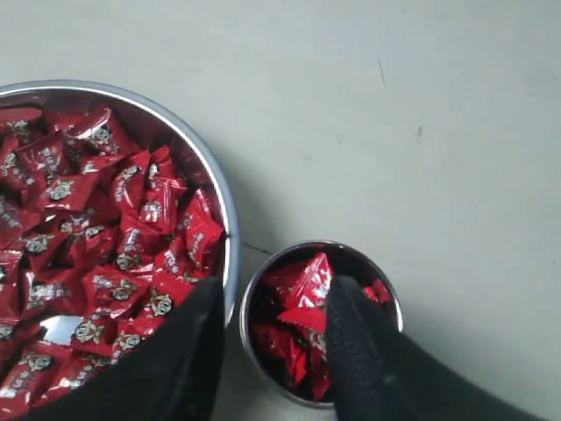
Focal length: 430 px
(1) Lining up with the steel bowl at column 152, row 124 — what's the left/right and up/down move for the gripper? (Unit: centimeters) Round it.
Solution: left: 8, up: 2
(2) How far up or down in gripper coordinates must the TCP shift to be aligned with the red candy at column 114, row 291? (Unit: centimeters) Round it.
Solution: down: 6
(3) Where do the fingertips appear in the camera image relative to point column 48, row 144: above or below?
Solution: below
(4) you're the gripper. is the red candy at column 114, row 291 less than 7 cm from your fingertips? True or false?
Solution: false
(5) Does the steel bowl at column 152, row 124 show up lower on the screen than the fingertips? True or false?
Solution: false
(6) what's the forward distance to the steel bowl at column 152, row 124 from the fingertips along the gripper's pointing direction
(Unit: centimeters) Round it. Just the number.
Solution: 17
